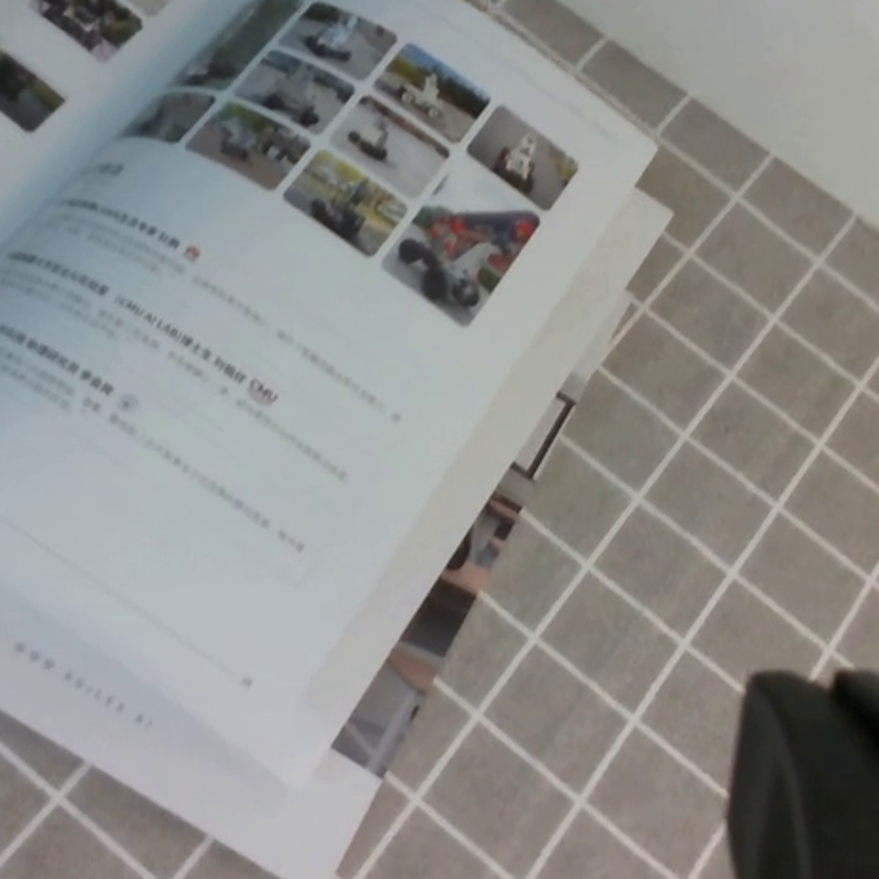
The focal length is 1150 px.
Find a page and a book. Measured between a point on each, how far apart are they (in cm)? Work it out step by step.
Page: at (186, 415), depth ≈ 38.6 cm
Book: at (190, 287), depth ≈ 40.4 cm
Gap in the image plane ≈ 4.6 cm
Depth gap = 40.4 − 38.6 = 1.8 cm
Total distance = √(gap in the image plane² + depth gap²) = √(4.6² + 1.8²) = 4.9 cm
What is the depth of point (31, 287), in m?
0.409
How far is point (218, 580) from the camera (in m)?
0.370
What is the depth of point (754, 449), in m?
0.510
